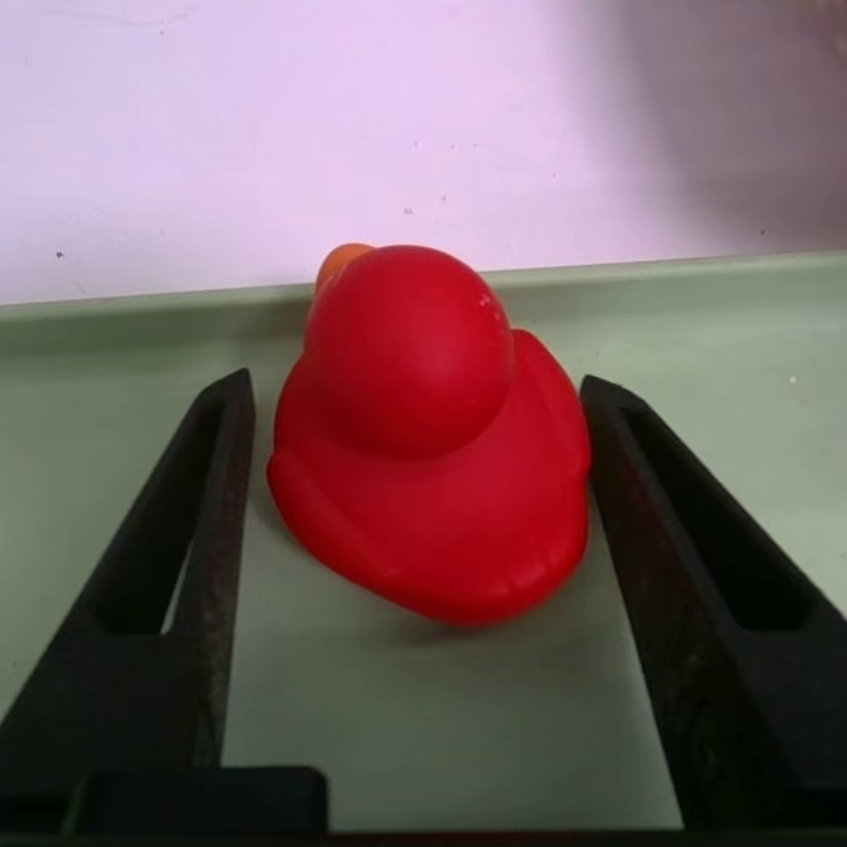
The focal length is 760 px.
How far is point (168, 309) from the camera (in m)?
0.126
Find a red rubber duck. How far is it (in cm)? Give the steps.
Pixel: (431, 445)
Opposite edges: (391, 601), (490, 290)
Apparent size = √((490 − 391)² + (601 − 290)²) = 326 px
True size ≈ 4.5 cm
Depth = focal length × true size / apparent size = 760 × 4.5 / 326 = 10.5 cm
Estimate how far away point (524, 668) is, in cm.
11.5
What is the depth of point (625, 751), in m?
0.111
